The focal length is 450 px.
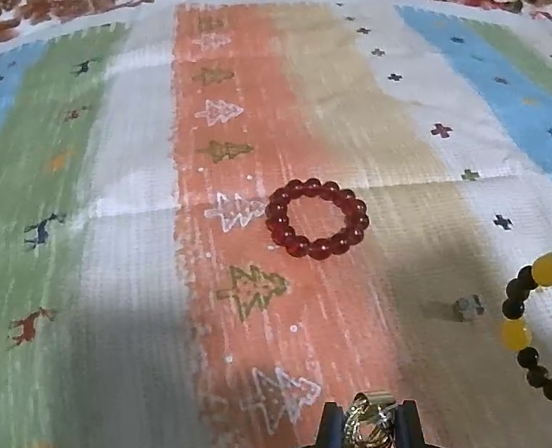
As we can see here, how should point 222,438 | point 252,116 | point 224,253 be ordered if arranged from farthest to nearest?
point 252,116 → point 224,253 → point 222,438

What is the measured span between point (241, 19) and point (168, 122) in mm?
244

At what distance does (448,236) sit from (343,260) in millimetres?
82

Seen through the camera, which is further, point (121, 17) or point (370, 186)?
point (121, 17)

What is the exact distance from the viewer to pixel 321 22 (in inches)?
21.78

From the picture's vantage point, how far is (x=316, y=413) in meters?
0.210

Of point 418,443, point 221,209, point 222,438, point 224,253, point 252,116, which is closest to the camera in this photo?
point 418,443

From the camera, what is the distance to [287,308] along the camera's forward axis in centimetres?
25.5

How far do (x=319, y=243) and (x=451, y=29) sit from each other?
0.488m

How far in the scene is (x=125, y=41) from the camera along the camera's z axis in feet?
1.660

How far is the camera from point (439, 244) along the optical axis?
0.293m

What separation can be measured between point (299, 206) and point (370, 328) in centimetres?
10.4

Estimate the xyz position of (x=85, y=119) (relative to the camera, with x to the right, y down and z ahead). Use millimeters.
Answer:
(-183, -104, 393)

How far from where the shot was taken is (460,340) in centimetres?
24.0

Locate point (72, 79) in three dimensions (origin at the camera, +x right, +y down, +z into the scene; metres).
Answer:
(-0.231, -0.167, 0.449)

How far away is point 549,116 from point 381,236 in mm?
307

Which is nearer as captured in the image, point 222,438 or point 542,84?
point 222,438

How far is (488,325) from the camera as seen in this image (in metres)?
0.247

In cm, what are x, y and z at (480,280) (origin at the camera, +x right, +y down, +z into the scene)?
(13.4, 3.5, 27.2)

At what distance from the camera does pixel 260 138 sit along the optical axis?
1.214ft

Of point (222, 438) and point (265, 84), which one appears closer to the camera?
point (222, 438)

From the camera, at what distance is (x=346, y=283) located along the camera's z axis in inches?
10.57

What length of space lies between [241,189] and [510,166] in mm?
233
